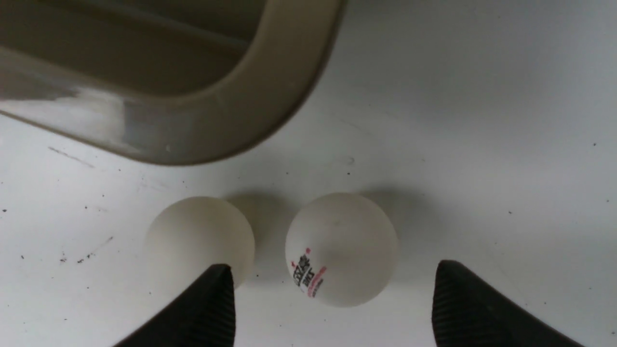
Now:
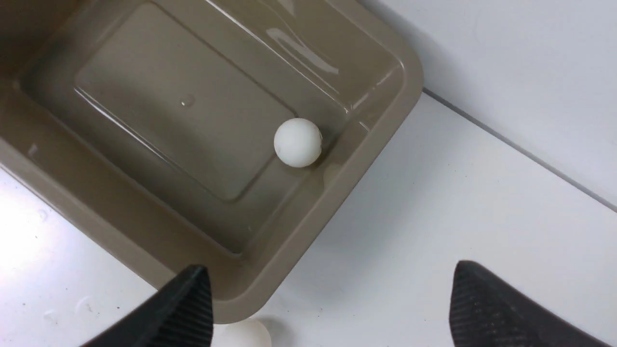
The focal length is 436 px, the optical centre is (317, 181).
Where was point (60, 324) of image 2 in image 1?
out of view
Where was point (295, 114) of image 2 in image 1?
out of view
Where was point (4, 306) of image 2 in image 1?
out of view
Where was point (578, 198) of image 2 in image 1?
out of view
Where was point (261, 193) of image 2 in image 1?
out of view
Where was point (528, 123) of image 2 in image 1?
out of view
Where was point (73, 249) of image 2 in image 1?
out of view
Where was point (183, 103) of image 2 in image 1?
out of view
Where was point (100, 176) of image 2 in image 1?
out of view
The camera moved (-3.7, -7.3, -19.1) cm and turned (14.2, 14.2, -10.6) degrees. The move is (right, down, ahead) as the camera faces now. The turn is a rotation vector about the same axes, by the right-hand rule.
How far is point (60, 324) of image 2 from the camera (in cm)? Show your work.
Same point in image 1: out of view, so can't triangulate
Depth ≈ 34.4 cm
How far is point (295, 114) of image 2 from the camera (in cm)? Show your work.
Same point in image 1: out of view, so can't triangulate
Depth ≈ 38.0 cm
